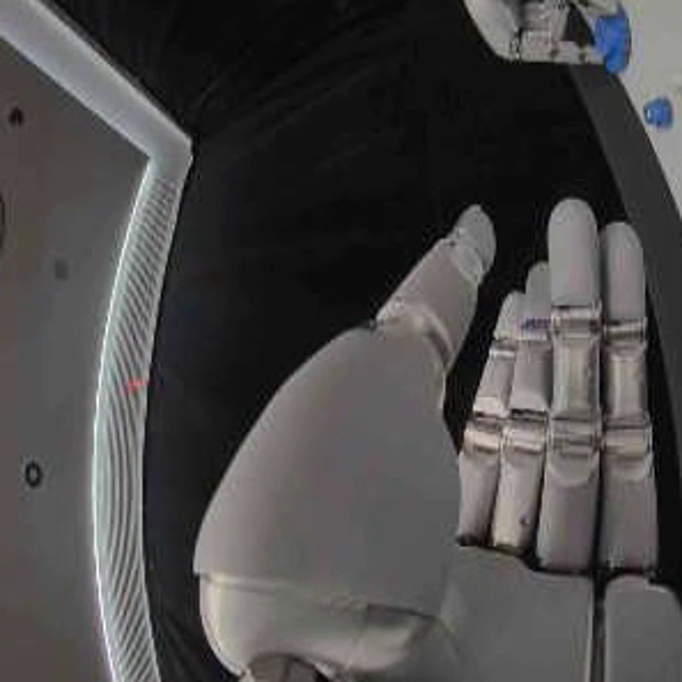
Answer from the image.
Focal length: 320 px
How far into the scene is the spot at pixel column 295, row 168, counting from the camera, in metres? 1.093 m.
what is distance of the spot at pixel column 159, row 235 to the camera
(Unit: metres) 1.532 m.
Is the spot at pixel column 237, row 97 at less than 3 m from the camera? Yes.
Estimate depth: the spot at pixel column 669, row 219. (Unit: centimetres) 17.2 cm.
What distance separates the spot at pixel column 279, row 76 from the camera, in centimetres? 139.8 cm.
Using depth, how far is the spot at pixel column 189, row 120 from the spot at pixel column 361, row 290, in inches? 63.1 in.
